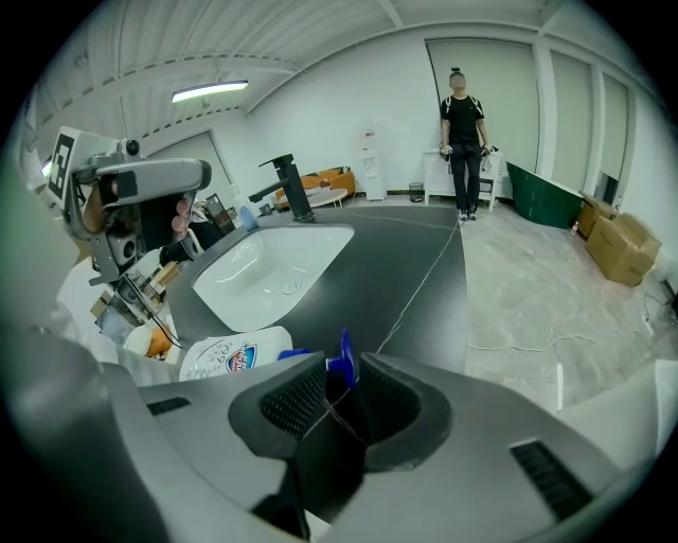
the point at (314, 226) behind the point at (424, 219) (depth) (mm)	118
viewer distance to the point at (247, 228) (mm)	541
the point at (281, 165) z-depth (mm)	355
